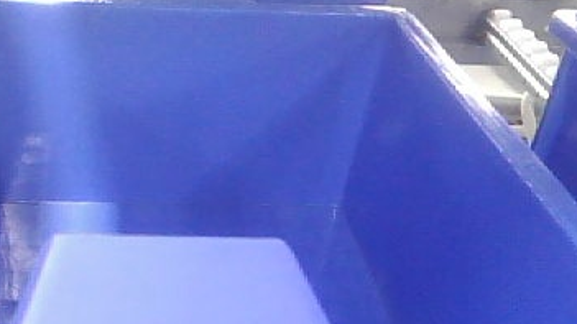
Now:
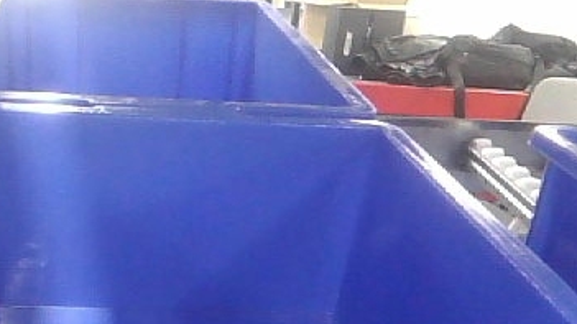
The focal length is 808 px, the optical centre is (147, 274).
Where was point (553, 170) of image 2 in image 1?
[569, 57]
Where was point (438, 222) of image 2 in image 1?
[447, 122]
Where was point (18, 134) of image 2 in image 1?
[17, 26]
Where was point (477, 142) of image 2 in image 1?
[496, 13]
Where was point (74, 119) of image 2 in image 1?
[74, 9]
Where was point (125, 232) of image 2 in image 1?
[129, 127]
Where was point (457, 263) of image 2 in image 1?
[464, 166]
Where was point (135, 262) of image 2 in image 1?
[140, 157]
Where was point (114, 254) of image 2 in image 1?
[118, 149]
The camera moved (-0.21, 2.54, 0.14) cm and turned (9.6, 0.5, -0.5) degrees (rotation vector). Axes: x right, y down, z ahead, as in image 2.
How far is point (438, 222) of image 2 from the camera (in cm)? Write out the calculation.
Same point in image 1: (447, 122)
Lens distortion: small
With the camera's turn undone = (447, 122) rotated by (-9.6, -0.5, 0.5) degrees = (435, 262)
Shift in y = 262 - 222 = 40 px
Pixels from centre = 262 - 274 = -12 px
Depth = (focal length * move down - pixels from centre * move ahead) / shift = (808 * 2.54 - (-12) * 0.14) / 40 = (2052.32 - (-1.68)) / 40 = 2054 / 40 = 51.4 cm
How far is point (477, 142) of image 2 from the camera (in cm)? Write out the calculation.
Same point in image 1: (496, 13)
Lens distortion: small
With the camera's turn undone = (496, 13) rotated by (-9.6, -0.5, 0.5) degrees = (476, 160)
Shift in y = 160 - 142 = 18 px
Pixels from centre = 160 - 274 = -114 px
Depth = (focal length * move down - pixels from centre * move ahead) / shift = (808 * 2.54 - (-114) * 0.14) / 18 = (2052.32 - (-15.96)) / 18 = 2068.28 / 18 = 114.9 cm
